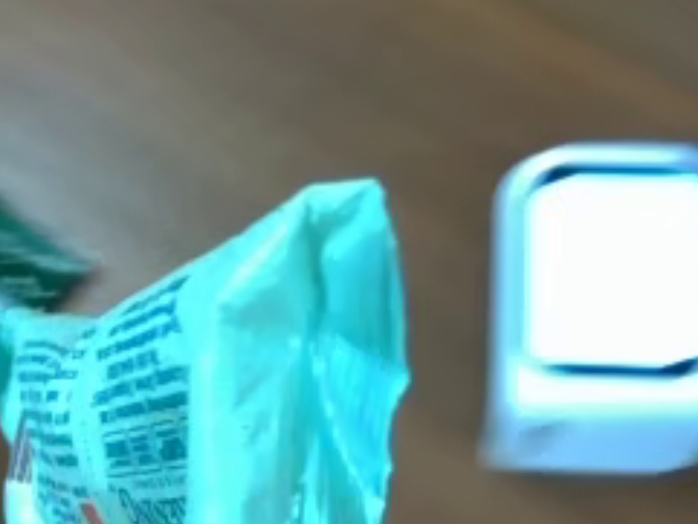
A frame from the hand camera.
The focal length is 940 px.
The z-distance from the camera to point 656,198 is 15.2 inches.
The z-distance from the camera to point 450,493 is 16.4 inches.
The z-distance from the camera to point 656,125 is 19.8 inches.
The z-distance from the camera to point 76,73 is 20.3 inches.
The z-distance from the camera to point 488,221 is 18.8 inches.
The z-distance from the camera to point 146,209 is 18.8 inches.
